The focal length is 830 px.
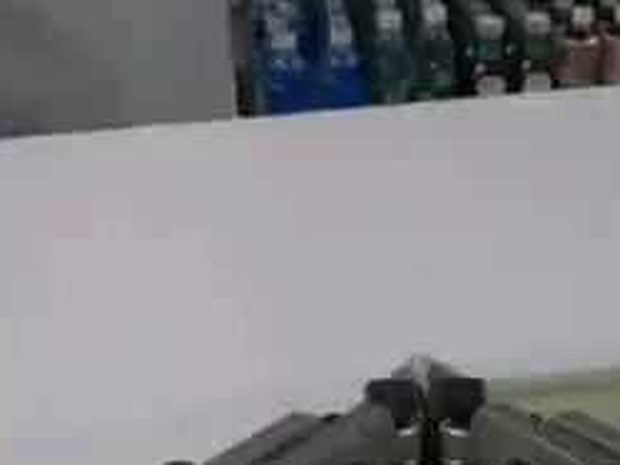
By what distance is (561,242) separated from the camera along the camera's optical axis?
1.014 ft

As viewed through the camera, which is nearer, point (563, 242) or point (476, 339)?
point (476, 339)

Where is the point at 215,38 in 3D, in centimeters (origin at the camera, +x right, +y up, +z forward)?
(-19.3, 40.4, 170.7)

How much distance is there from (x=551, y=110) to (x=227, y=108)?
1.438 m

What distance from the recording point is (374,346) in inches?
10.47

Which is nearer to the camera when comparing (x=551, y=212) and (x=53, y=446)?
(x=53, y=446)

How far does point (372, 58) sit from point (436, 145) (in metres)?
0.820

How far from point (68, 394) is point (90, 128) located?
63.97 inches

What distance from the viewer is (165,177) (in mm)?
366

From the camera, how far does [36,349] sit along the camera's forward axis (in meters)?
0.273

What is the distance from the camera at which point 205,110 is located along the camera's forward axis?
179.8cm

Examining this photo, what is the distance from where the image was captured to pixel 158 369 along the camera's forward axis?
263mm

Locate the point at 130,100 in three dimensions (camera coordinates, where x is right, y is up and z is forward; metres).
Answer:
(-0.380, 0.285, 1.783)

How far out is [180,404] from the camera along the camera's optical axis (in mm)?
249

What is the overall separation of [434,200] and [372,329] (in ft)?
0.282

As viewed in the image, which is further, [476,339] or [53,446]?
[476,339]

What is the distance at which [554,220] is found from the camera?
0.323 m

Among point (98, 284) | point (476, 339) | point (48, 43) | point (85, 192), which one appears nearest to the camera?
point (476, 339)

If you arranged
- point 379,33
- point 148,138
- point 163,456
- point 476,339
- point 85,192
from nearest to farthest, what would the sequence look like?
point 163,456, point 476,339, point 85,192, point 148,138, point 379,33

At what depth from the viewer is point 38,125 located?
5.903 ft

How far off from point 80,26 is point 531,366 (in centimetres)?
159.2

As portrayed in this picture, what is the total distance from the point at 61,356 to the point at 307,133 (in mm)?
172

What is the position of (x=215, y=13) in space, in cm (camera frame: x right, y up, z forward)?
(-19.0, 44.8, 167.5)
